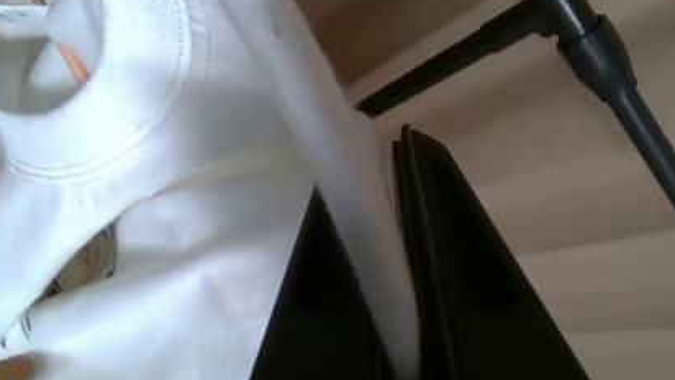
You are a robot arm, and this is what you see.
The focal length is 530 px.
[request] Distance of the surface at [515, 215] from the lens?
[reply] 828 millimeters
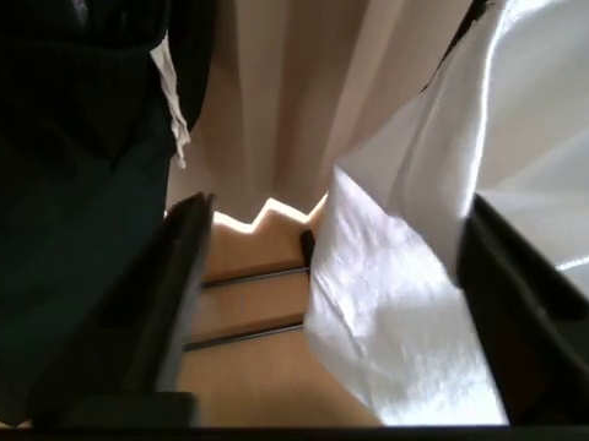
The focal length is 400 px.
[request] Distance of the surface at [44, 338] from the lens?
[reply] 368 millimeters
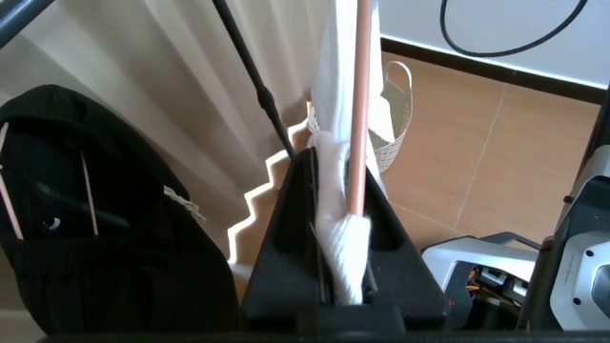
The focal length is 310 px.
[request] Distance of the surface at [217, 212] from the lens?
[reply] 1246 millimeters
